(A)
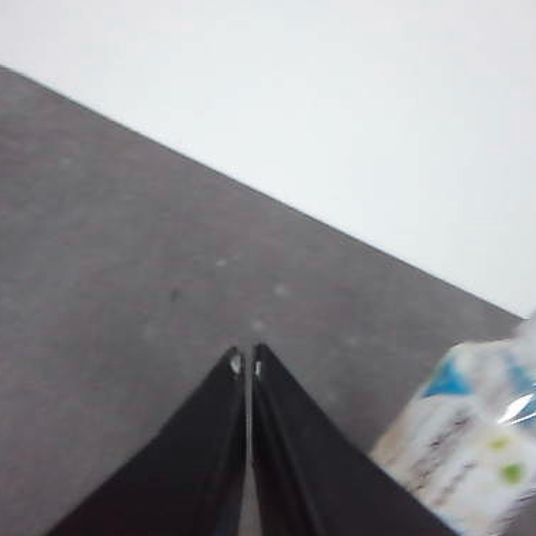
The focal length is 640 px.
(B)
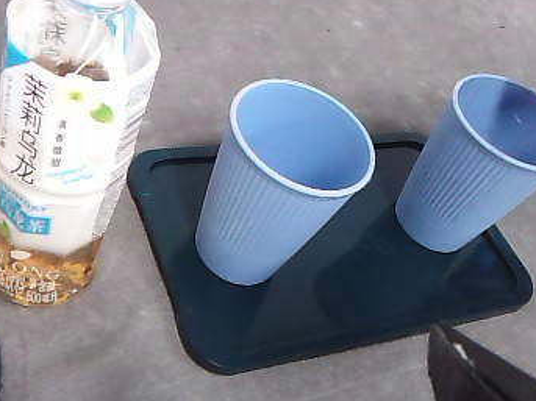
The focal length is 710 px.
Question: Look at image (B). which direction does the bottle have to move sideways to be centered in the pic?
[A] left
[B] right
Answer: B

